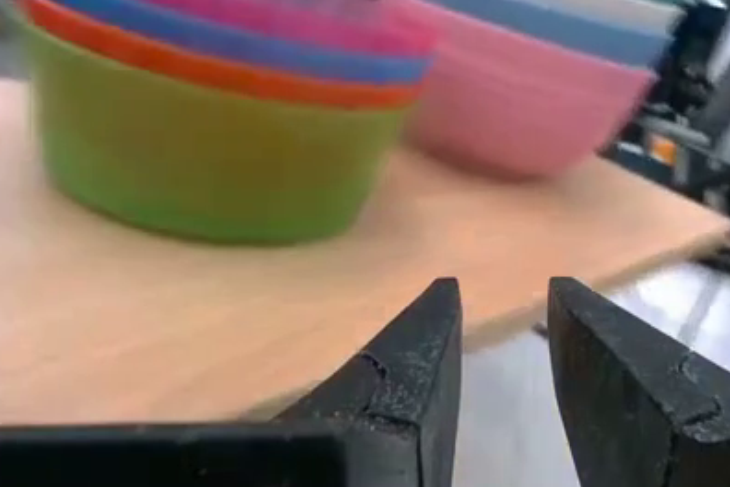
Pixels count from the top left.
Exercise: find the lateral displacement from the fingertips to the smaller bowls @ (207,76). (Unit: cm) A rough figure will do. Left: 7 cm
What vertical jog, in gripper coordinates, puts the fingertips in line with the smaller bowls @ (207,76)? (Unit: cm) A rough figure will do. Up: 4 cm
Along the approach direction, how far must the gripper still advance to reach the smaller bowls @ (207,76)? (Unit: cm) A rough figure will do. Approximately 4 cm
